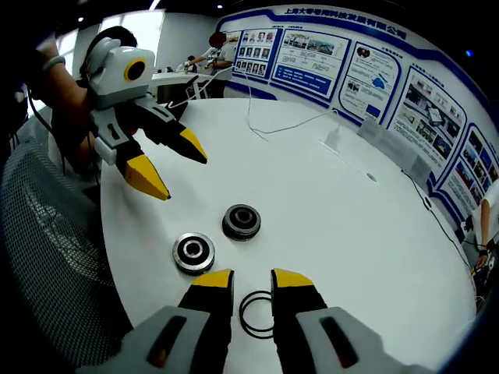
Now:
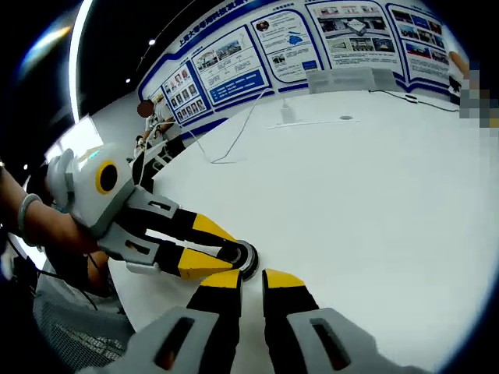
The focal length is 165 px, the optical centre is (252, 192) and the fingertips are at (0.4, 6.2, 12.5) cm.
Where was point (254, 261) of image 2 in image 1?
[255, 232]
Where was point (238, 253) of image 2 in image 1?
[249, 217]
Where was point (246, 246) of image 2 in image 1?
[257, 217]
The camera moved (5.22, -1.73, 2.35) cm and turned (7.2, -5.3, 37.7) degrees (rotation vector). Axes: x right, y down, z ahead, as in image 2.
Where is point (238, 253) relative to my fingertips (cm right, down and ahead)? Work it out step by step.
Same point in image 1: (249, 217)
Lens distortion: small
Corrected for the turn = (249, 217) rotated by (-7.2, 5.3, -37.7) degrees = (287, 229)
Parallax in x = 287 - 238 = 49 px
Pixels from centre = 287 - 252 = 35 px
Depth = (focal length * move right - pixels from centre * move ahead) / parallax = (165 * 5.22 - 35 * 2.35) / 49 = (861.3 - 82.25) / 49 = 779.05 / 49 = 15.9 cm
Right of the camera ~ -1.4 cm
Down from the camera ~ 6.2 cm
Offset = (right, down, depth) - fingertips = (-1.4, 6.2, 15.9) - (0.4, 6.2, 12.5) = (-1.8, 0.0, 3.4) cm
Between the fingers? no
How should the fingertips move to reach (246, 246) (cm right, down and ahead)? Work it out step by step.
Same point in image 1: (257, 217)
Lens distortion: small
Corrected for the turn = (257, 217) rotated by (-7.2, 5.3, -37.7) degrees = (293, 224)
Parallax in x = 293 - 246 = 47 px
Pixels from centre = 293 - 252 = 41 px
Depth = (focal length * move right - pixels from centre * move ahead) / parallax = (165 * 5.22 - 41 * 2.35) / 47 = (861.3 - 96.35) / 47 = 764.95 / 47 = 16.3 cm
Right of the camera ~ -0.6 cm
Down from the camera ~ 5.5 cm
Offset = (right, down, depth) - fingertips = (-0.6, 5.5, 16.3) - (0.4, 6.2, 12.5) = (-1.0, -0.7, 3.8) cm
Between the fingers? no
